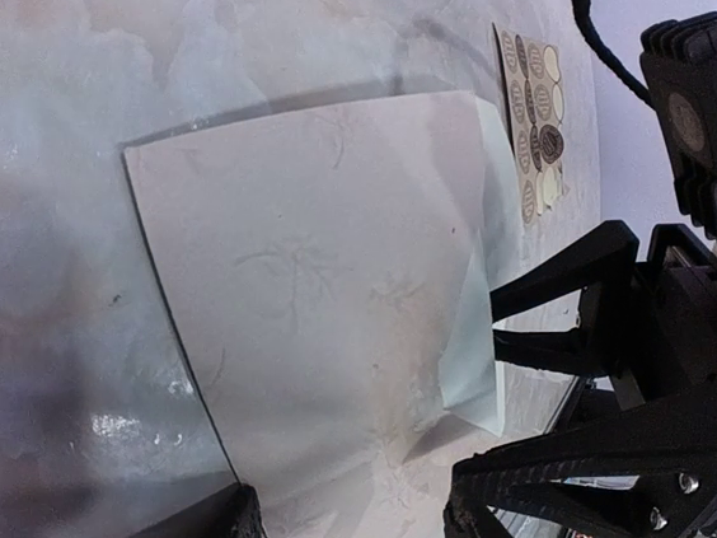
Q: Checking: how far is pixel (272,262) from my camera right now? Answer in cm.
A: Depth: 9.5 centimeters.
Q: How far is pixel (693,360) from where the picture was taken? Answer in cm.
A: 10.5 centimeters.
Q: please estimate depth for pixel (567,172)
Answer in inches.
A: Pixel (567,172) sits about 13.8 inches away.
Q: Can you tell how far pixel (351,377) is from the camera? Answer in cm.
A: About 11.8 centimeters from the camera.
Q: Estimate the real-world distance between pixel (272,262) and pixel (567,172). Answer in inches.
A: About 13.1 inches.
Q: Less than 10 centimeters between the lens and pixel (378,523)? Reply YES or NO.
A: NO
